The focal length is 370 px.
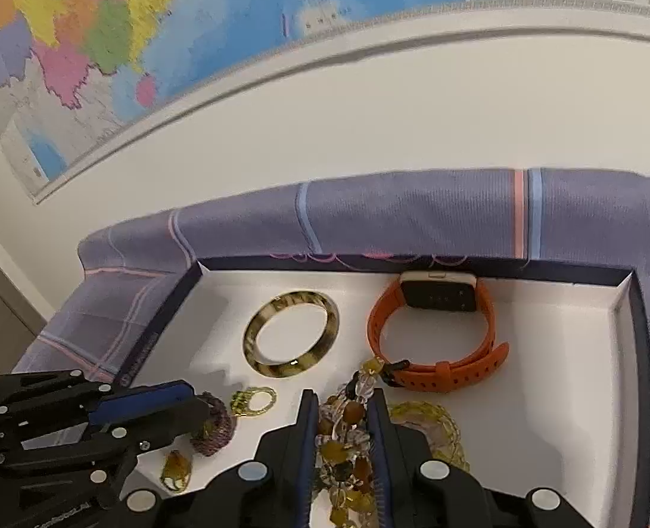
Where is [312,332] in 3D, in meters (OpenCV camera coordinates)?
(-0.008, 0.042, 0.219)

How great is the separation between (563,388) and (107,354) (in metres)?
0.362

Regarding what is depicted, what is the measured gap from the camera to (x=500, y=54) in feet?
0.572

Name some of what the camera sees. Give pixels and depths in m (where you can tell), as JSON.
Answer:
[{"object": "tortoiseshell bangle", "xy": [292, 343]}, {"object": "orange watch", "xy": [435, 330], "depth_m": 0.187}, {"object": "map", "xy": [218, 14], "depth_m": 0.218}]

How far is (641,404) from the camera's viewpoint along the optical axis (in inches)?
3.83

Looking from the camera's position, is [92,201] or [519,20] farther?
[92,201]

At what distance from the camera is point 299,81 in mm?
242

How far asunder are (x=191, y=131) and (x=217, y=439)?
266 mm

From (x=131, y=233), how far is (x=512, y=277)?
1.446 ft

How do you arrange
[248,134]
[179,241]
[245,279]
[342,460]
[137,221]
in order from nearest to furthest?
[342,460]
[245,279]
[248,134]
[179,241]
[137,221]

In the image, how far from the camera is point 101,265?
51.0 cm

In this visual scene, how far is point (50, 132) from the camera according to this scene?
39.6 cm

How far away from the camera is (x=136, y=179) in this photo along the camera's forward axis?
0.394 meters

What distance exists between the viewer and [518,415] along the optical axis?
0.136 meters

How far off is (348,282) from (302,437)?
143 millimetres

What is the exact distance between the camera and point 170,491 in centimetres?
17.0

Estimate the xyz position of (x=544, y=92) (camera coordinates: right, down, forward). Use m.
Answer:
(0.130, -0.109, 0.176)
